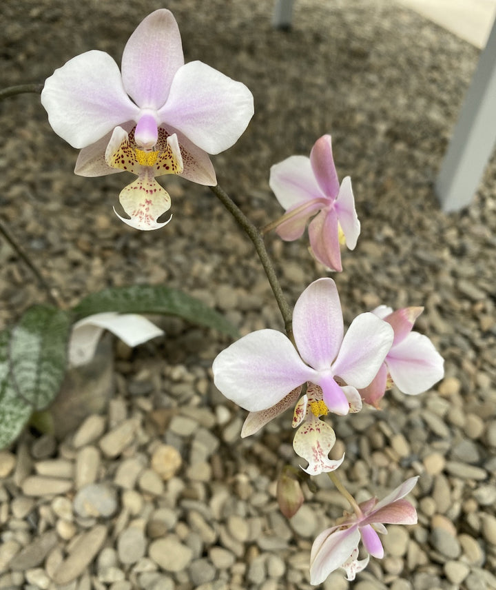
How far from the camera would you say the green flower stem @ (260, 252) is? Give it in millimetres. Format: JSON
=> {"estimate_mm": 290}
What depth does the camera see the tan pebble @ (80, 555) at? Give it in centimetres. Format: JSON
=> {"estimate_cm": 40}
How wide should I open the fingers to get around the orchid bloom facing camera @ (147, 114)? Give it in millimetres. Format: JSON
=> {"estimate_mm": 66}
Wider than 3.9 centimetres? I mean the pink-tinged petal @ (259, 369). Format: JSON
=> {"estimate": false}
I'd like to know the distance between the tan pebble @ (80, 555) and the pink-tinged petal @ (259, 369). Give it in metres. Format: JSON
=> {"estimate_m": 0.19}
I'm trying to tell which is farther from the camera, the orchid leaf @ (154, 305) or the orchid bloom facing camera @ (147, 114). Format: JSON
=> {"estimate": "orchid leaf"}
